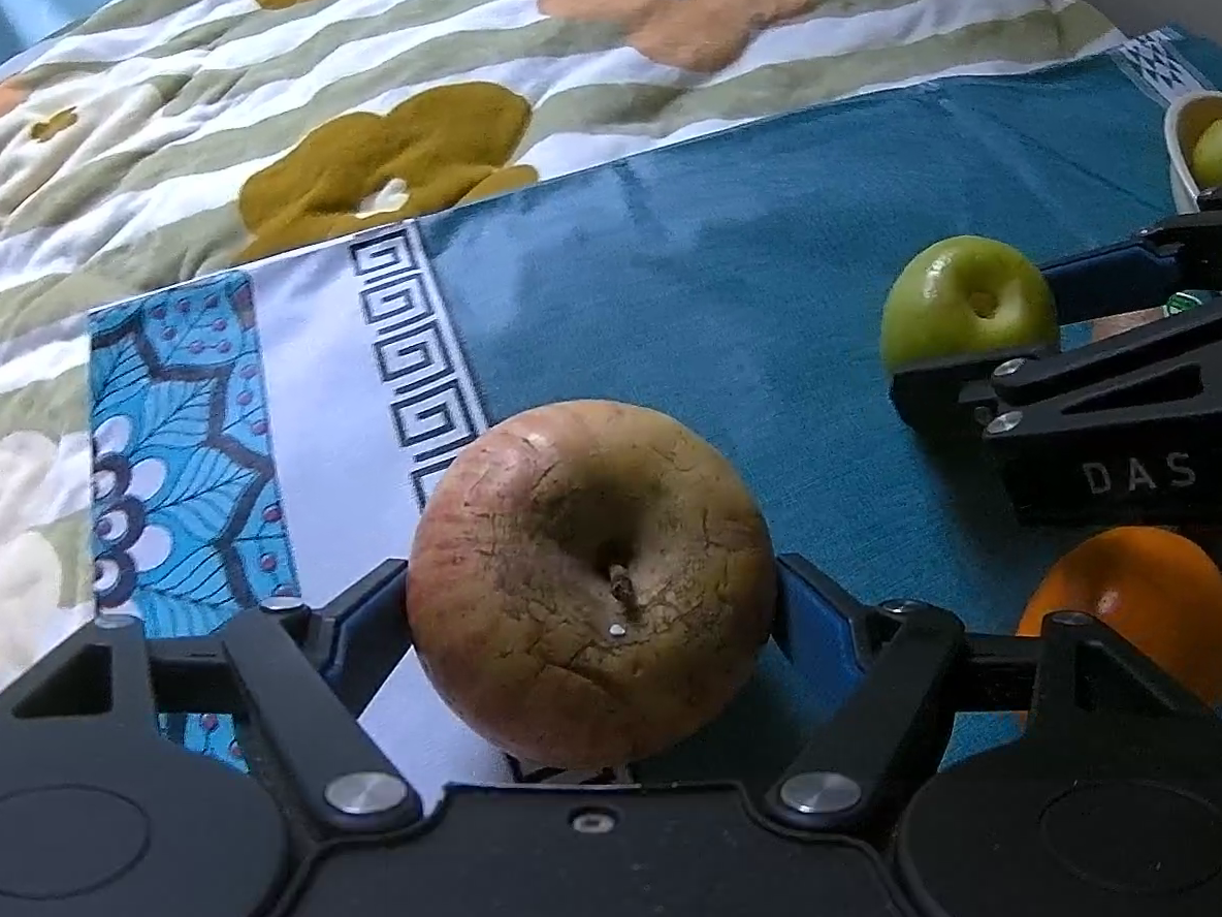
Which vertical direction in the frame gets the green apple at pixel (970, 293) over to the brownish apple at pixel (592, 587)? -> down
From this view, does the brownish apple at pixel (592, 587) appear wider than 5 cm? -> yes
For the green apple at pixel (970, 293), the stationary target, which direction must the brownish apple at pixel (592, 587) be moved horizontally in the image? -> right
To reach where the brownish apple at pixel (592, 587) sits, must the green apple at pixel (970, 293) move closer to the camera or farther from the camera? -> closer
